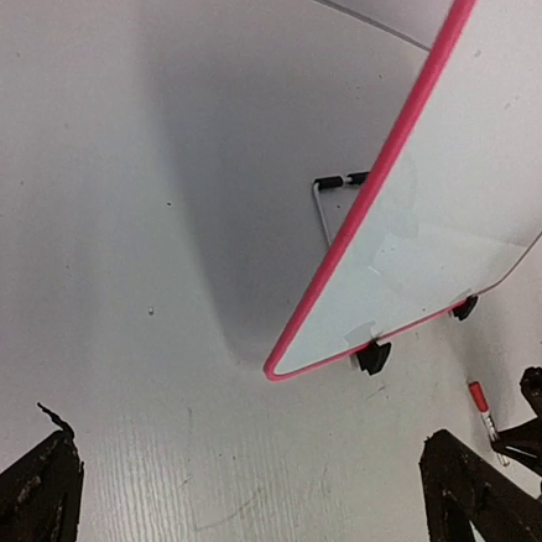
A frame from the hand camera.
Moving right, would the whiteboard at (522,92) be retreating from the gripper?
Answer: Yes
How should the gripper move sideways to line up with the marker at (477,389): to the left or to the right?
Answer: Right
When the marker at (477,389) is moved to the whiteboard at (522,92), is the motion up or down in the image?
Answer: Up
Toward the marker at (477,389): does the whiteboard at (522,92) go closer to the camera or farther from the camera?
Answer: Farther
